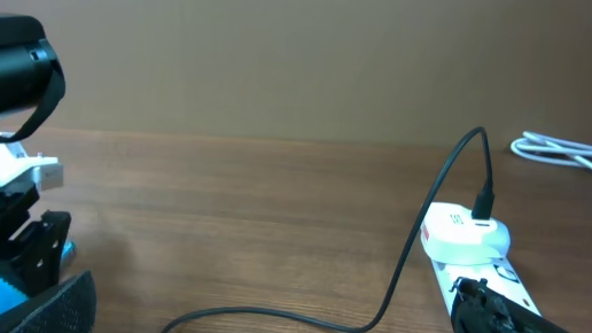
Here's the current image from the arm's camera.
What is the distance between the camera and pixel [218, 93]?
~24.2 inches

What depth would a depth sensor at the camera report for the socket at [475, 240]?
~13.0 inches

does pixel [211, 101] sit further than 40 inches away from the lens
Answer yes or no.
no

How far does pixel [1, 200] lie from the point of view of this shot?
~10.4 inches

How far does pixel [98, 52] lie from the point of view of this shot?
~23.3 inches

